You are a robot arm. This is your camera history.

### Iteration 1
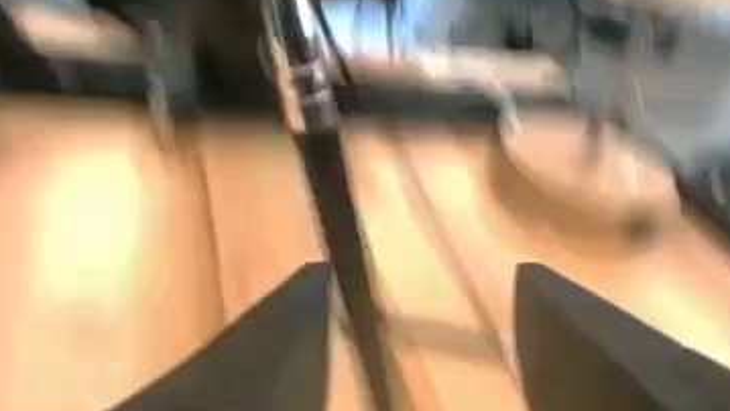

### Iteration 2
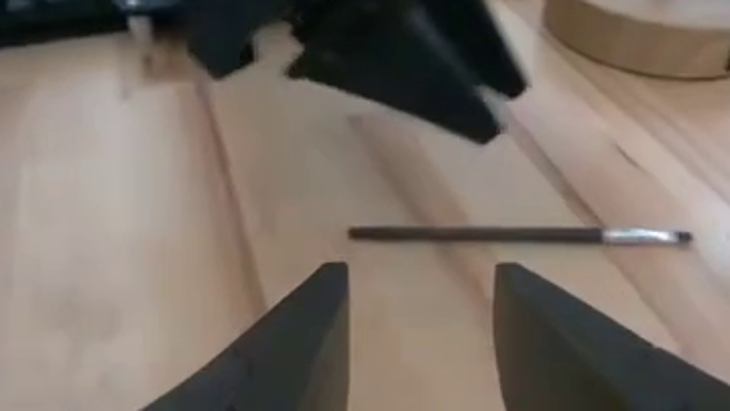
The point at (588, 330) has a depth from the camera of 3.2 inches.
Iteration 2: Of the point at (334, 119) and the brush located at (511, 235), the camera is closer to the brush located at (511, 235).
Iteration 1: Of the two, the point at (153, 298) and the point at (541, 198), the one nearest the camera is the point at (153, 298).
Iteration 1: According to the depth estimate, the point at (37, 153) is 16.6 inches from the camera.
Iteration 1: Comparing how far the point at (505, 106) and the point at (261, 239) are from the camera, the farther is the point at (505, 106).
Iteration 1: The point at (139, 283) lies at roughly 13.5 inches from the camera.
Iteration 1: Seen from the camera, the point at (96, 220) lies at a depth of 14.9 inches.
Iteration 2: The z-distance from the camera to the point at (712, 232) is 11.0 inches.
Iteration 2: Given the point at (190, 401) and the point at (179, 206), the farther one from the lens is the point at (179, 206).
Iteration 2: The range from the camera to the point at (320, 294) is 3.6 inches.
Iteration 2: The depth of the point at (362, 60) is 9.0 inches.
